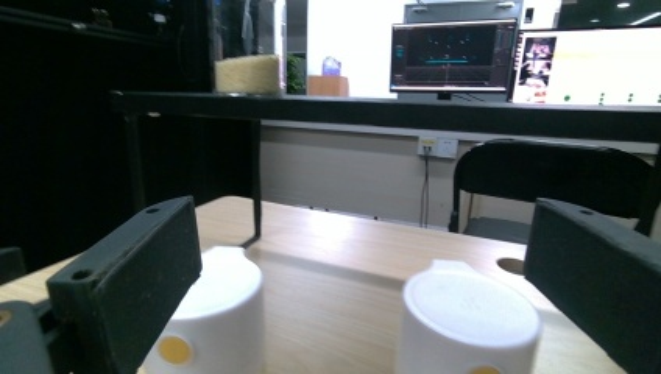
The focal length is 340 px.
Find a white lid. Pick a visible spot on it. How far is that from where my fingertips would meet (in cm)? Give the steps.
Where the fingertips would meet: pixel (356, 205), depth ≈ 11.2 cm
White lid: pixel (465, 306), depth ≈ 15.3 cm
Ahead = object depth - fingertip depth = 15.3 - 11.2 = 4.1 cm
Right of the fingertips ≈ 5.3 cm
Down from the fingertips ≈ 4.8 cm
Straight-line distance = √(ahead² + right² + down²) = √(4.1² + 5.3² + 4.8²) = 8.2 cm
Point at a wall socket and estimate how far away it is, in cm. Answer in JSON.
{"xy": [441, 145], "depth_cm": 150.2}
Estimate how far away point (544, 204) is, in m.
0.086
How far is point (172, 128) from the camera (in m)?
1.543
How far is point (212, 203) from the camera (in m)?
0.676
